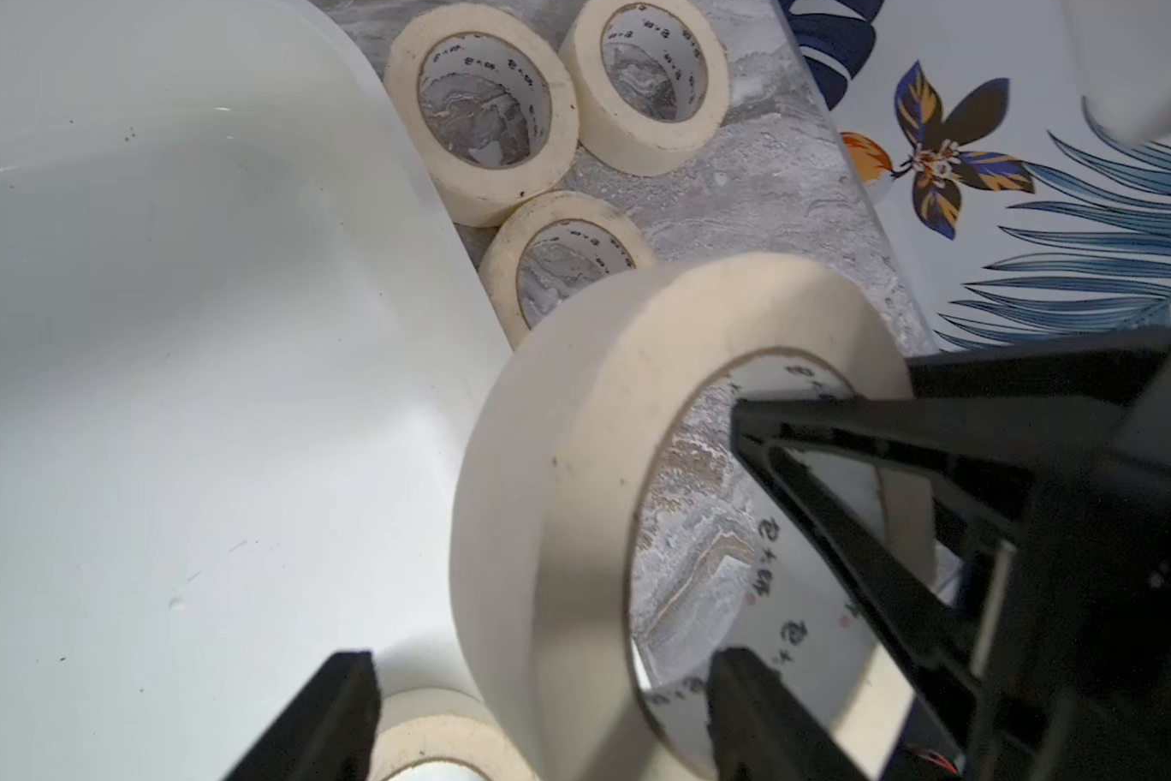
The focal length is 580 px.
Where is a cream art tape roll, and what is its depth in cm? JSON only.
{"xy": [461, 47], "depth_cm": 34.0}
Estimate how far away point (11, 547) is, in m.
0.247
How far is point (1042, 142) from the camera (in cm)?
41.9
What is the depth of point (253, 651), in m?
0.270
